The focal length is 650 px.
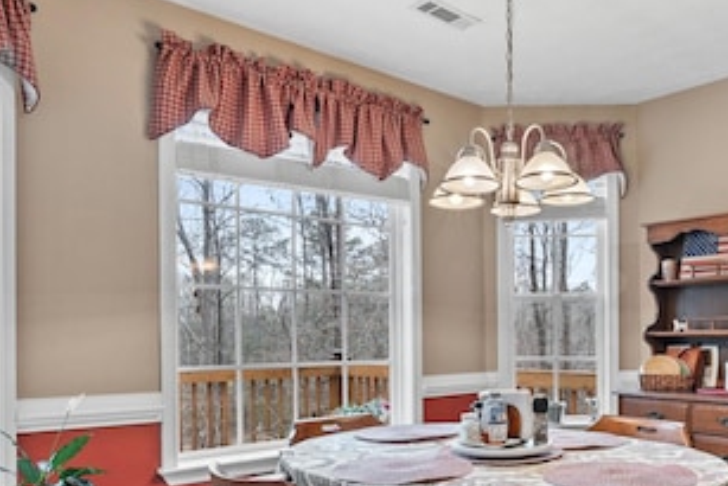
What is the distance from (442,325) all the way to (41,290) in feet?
6.89

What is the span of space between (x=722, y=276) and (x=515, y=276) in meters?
1.34

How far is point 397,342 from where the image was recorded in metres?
3.93

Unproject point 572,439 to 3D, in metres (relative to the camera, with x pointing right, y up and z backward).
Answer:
(0.76, -0.71, -2.21)

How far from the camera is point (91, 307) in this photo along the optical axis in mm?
2968

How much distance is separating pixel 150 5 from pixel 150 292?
1257mm

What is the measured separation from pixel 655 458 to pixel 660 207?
2377 mm

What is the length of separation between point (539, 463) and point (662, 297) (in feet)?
7.28

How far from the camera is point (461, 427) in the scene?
2346mm

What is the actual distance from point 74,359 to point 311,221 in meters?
1.37

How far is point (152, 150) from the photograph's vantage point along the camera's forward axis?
3221 mm

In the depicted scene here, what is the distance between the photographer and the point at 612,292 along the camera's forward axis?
391 cm

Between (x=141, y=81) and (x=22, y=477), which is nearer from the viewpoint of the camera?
(x=22, y=477)

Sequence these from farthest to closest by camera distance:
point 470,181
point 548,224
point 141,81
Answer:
point 548,224, point 141,81, point 470,181

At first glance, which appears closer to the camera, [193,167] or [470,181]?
[470,181]

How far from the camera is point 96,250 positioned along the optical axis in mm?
3014

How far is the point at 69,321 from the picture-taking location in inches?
115

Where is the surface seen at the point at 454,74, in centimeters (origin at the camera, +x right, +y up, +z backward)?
(55, 95, -393)

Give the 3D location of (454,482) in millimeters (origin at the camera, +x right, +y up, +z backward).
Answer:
(245, -652, -1691)

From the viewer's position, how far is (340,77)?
381 cm

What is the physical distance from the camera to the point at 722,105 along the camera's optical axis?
3644mm

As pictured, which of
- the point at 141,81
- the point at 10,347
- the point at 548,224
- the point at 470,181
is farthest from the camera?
the point at 548,224

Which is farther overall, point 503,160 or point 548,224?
point 548,224
